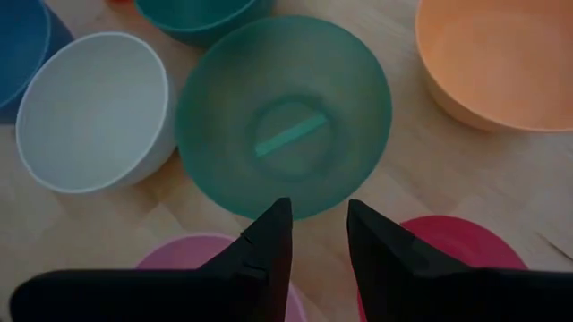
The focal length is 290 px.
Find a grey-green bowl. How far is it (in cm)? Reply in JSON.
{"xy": [286, 126], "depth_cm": 28.9}
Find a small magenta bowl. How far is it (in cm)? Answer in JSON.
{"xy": [461, 241], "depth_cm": 23.3}
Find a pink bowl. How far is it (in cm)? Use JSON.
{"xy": [183, 255], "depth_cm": 22.7}
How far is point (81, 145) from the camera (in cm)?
30.8
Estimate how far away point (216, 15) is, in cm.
33.3
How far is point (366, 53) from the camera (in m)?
0.23
